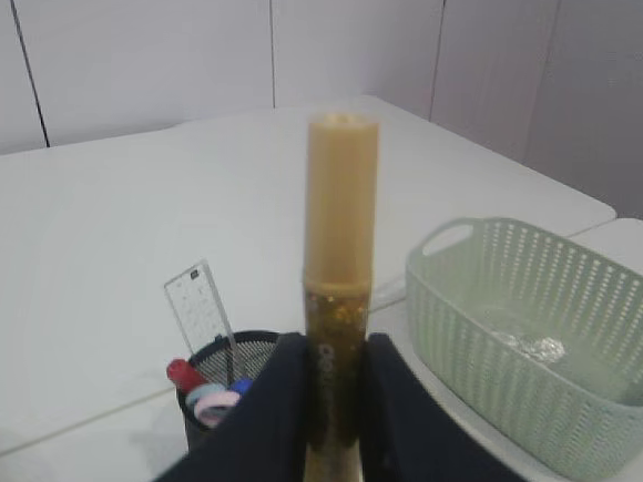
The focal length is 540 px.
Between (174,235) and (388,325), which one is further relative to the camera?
(174,235)

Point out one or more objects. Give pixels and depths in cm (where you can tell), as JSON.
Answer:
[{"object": "gold glitter glue stick", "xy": [340, 281], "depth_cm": 10.1}, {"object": "clear ruler", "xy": [200, 307]}]

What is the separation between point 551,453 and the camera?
0.39 metres

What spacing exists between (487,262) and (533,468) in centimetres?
19.4

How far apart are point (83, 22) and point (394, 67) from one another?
58.7 centimetres

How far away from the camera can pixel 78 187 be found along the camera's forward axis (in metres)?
0.75

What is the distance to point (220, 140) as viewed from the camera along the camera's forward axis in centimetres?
90.3

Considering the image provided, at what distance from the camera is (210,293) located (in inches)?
12.74

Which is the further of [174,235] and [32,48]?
[32,48]

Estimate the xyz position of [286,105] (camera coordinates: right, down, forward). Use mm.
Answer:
(-67, -262, 1048)

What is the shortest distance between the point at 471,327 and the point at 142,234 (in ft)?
1.37

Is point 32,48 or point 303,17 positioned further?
point 303,17

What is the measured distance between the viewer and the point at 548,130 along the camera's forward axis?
52.45 inches

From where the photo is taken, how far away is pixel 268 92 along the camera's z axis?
101.7 centimetres

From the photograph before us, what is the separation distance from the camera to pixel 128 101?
91.0 cm

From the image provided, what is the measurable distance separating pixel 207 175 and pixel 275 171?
0.321ft

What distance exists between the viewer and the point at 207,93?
3.169 ft

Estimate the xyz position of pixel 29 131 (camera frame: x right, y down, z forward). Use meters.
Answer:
(-0.458, -0.172, 0.861)
